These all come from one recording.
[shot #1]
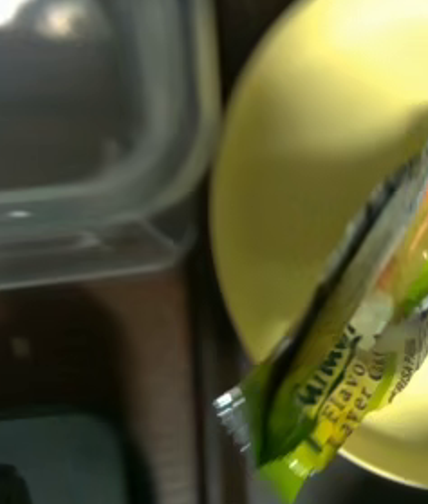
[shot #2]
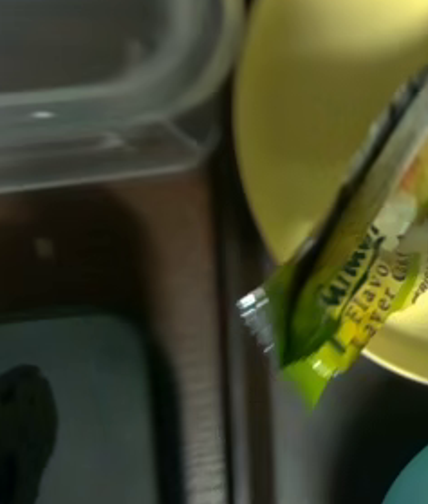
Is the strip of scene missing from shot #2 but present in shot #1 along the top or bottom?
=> Top.
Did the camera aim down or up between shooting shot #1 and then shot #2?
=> Down.
